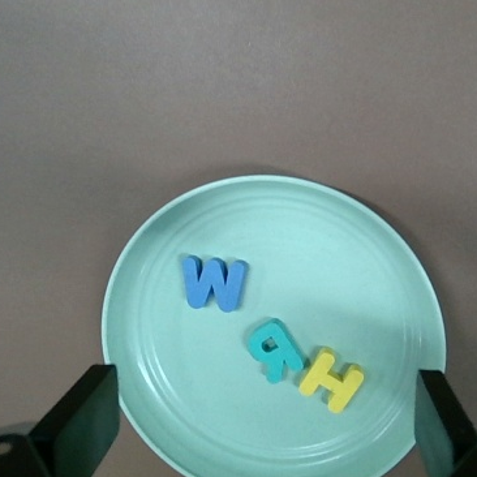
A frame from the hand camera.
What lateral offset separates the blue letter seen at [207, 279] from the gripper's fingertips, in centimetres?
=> Left by 5 centimetres.
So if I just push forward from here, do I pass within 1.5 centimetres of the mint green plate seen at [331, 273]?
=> No.
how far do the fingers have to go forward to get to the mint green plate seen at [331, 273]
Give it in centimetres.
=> 14 centimetres.
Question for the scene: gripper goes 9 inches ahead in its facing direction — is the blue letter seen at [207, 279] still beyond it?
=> No.
